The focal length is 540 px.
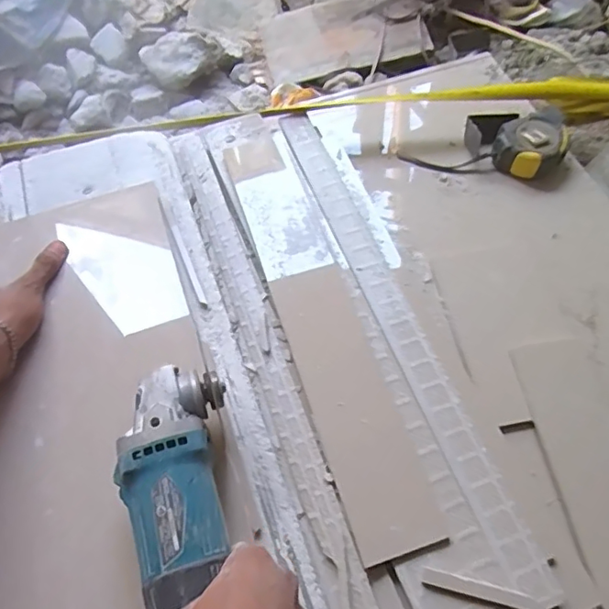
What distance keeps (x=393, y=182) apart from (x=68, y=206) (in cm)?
38.7

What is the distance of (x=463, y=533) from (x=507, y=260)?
0.32 meters

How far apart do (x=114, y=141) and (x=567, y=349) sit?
0.57m

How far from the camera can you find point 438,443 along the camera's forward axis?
48.8cm

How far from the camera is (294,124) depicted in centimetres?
69.0

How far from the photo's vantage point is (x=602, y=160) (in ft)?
2.34

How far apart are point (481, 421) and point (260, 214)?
1.046 ft

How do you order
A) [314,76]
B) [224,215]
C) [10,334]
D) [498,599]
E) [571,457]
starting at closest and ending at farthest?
[498,599] < [10,334] < [571,457] < [224,215] < [314,76]

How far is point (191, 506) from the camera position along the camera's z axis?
1.187ft

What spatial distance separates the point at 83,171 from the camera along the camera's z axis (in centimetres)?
62.5

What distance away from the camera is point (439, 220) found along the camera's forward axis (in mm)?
655

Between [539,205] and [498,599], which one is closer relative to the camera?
[498,599]

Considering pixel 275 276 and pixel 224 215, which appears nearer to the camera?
pixel 275 276

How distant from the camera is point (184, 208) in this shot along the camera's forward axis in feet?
1.94

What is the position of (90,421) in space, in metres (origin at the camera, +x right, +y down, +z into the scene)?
(-0.189, 0.103, 0.475)

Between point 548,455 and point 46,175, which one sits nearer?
point 548,455

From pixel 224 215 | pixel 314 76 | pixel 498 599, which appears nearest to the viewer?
pixel 498 599

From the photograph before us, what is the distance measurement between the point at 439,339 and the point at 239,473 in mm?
260

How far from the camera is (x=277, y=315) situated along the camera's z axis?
554 millimetres

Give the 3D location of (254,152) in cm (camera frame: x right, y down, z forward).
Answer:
(-6.2, -18.7, 66.1)

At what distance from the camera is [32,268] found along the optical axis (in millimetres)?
525

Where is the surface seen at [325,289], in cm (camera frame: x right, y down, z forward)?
(2.2, -1.6, 56.2)

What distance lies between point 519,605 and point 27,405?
0.45 m
